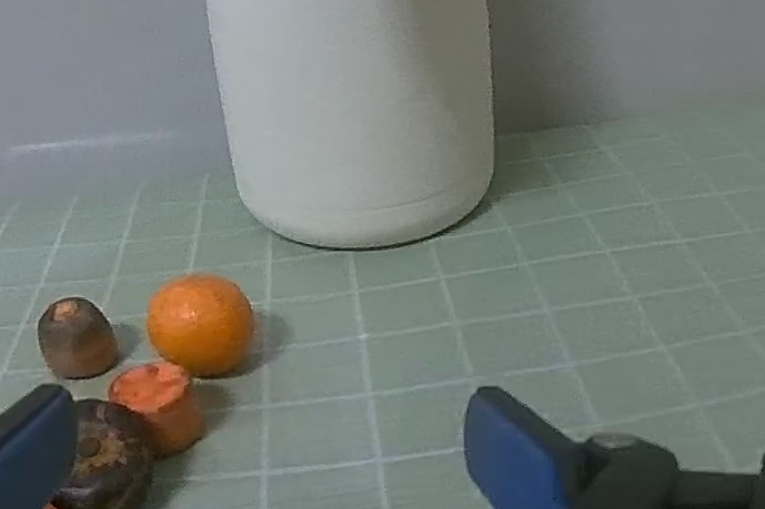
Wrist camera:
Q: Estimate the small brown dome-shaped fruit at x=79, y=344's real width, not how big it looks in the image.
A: 3.0 cm.
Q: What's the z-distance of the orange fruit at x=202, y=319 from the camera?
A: 29.6 cm.
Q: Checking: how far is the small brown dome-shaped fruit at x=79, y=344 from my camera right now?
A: 31.4 cm.
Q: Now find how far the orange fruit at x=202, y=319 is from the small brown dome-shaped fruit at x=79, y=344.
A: 5.5 cm.
